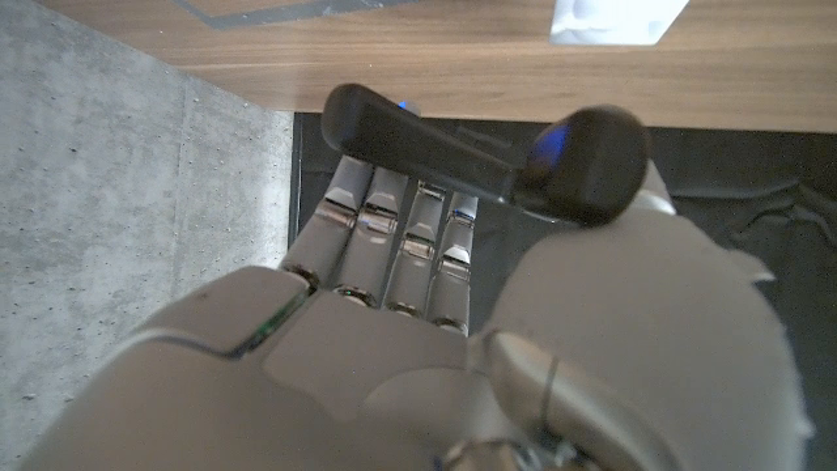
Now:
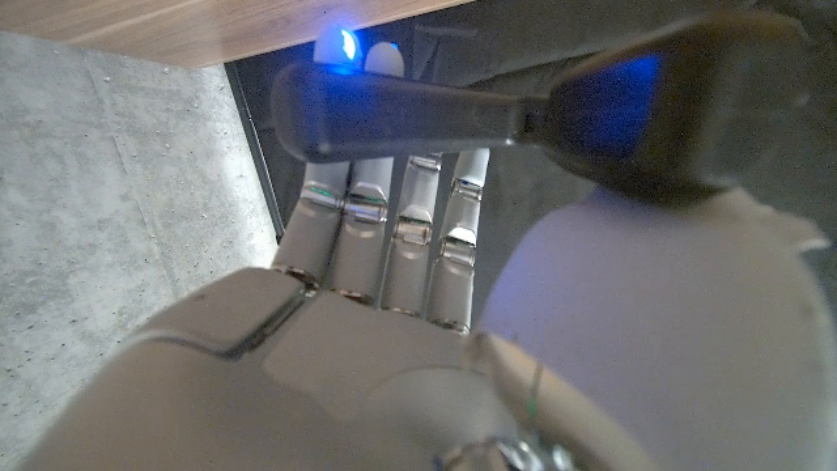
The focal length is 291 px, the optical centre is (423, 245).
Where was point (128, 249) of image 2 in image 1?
[150, 239]
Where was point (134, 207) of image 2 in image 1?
[171, 204]
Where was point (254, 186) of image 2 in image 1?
[282, 216]
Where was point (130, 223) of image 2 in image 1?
[161, 216]
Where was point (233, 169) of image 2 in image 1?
[270, 196]
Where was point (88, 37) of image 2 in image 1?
[195, 67]
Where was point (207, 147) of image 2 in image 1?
[255, 172]
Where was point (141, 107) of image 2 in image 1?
[214, 127]
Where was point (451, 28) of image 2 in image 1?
[490, 136]
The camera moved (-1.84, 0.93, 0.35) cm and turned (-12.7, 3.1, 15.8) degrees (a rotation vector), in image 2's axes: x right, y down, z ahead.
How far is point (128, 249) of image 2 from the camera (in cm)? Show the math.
Match in image 1: (150, 239)
Lens distortion: small
Without the rotation = (150, 239) rotated by (12.7, -3.1, -15.8) degrees = (119, 254)
Parallax in x = 119 − 128 = -9 px, too small to triangulate
Depth by eye ≈ 43.6 cm
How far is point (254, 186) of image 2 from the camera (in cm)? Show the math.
Match in image 1: (282, 216)
Lens distortion: small
Without the rotation = (282, 216) rotated by (12.7, -3.1, -15.8) degrees = (245, 193)
Parallax in x = 245 − 254 = -9 px, too small to triangulate
Depth by eye ≈ 61.8 cm
